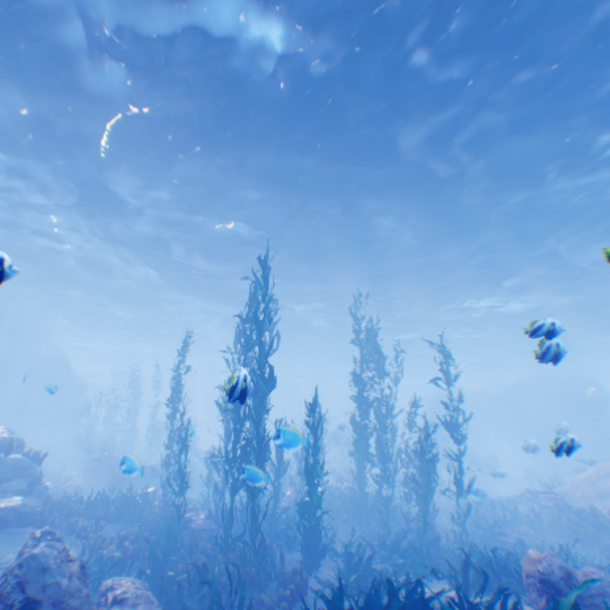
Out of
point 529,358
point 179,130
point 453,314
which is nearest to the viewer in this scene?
point 179,130

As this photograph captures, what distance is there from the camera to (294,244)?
20782 mm

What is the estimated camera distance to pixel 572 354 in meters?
43.7

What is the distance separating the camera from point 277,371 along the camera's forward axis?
212 ft

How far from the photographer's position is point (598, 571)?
22.8 feet

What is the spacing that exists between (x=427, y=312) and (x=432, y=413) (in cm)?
1486

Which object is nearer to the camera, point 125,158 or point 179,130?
point 179,130

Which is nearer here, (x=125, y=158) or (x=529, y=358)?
(x=125, y=158)

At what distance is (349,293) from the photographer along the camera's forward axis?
2754 centimetres

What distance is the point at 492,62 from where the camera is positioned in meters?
11.1

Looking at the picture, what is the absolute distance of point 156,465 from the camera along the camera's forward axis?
19.5m

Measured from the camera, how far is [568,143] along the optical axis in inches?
546

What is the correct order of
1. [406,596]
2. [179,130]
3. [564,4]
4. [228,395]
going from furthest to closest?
[179,130], [564,4], [406,596], [228,395]

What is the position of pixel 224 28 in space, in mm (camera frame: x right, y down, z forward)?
(-1876, -6205, 10034)

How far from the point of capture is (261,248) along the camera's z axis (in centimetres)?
2129

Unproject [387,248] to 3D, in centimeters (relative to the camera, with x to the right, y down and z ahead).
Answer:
(386, -259, 2105)

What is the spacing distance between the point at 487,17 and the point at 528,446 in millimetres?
15083

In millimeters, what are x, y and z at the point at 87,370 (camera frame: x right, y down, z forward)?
(-40969, 12408, 74268)

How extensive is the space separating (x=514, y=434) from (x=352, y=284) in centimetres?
2684

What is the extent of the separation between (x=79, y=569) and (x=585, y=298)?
29.9 m

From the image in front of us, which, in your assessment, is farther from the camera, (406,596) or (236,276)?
(236,276)

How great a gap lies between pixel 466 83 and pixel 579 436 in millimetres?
31129

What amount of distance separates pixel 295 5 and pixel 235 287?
18.8m
